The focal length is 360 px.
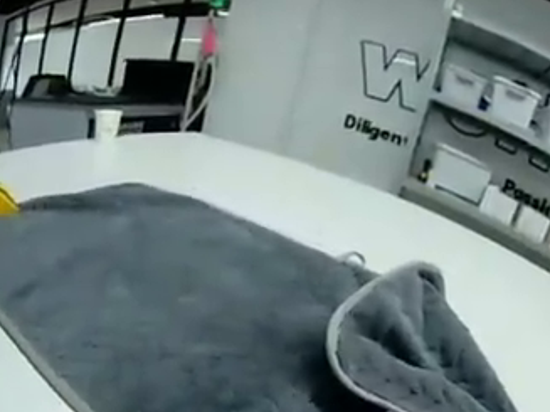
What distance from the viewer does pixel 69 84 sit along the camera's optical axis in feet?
8.865

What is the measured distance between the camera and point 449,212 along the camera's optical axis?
229.4cm

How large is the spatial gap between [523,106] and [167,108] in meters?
2.489

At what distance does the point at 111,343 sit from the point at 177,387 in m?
0.057

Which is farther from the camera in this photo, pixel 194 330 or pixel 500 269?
pixel 500 269

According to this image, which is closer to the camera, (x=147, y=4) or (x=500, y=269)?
(x=500, y=269)

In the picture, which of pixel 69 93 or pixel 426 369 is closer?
pixel 426 369

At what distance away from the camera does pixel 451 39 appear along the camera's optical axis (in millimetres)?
2173

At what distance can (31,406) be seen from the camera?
5.59 inches

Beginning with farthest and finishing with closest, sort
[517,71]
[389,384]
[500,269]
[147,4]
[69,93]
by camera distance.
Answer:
[147,4]
[69,93]
[517,71]
[500,269]
[389,384]

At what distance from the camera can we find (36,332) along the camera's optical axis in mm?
191

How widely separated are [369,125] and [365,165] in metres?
0.319

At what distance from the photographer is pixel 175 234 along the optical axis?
0.390 metres

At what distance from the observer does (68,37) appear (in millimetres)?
4222

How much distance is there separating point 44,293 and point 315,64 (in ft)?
9.040

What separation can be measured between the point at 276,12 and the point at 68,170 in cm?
255.3

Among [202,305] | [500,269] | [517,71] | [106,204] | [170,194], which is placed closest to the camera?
[202,305]

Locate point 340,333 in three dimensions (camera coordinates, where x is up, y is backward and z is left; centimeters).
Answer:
(-8.3, -22.2, -4.5)

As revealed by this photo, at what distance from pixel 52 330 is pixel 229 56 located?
2894 millimetres

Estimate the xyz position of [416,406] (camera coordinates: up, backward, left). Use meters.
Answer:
(-0.121, -0.186, -0.093)

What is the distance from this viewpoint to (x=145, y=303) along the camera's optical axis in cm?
25.5

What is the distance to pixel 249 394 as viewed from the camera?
0.191m

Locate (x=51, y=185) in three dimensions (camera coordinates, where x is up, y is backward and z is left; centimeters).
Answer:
(5.1, -48.2, 34.6)
